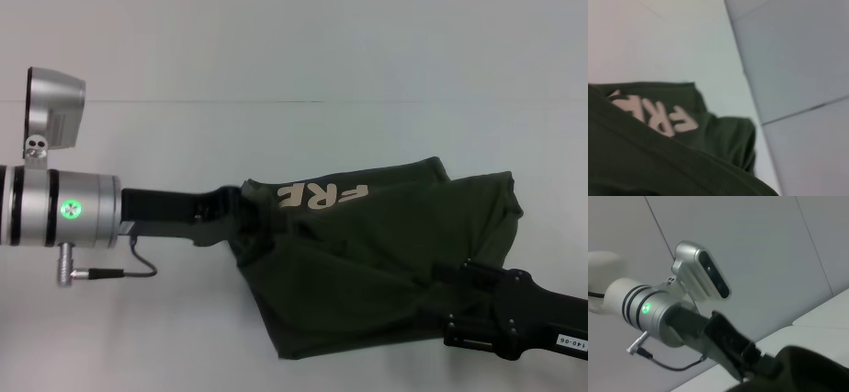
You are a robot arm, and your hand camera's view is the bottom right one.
far object the spot at pixel (828, 274) vs the spot at pixel (647, 197) ... the spot at pixel (828, 274)
the spot at pixel (647, 197) ↔ the spot at pixel (702, 208) distance ... 13 centimetres
lens-to-spot at pixel (664, 331) distance ... 47 centimetres
the spot at pixel (702, 208) distance to camera ... 88 centimetres
